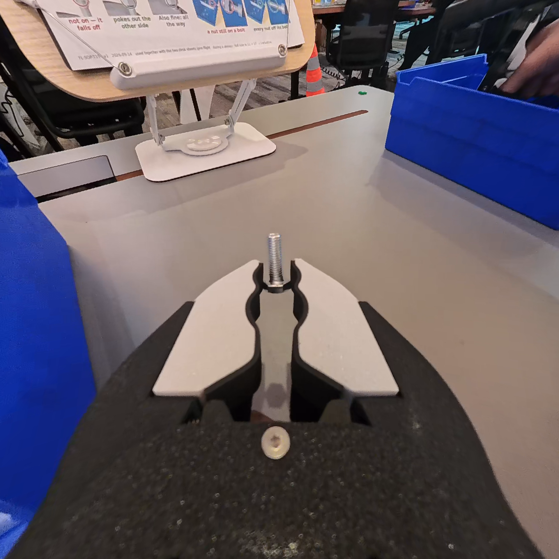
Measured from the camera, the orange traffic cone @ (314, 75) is 1578 mm away.
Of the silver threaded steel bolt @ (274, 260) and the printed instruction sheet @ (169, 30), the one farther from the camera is the printed instruction sheet.
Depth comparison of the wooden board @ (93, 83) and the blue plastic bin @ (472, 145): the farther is the blue plastic bin.
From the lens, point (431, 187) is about 334 mm away.
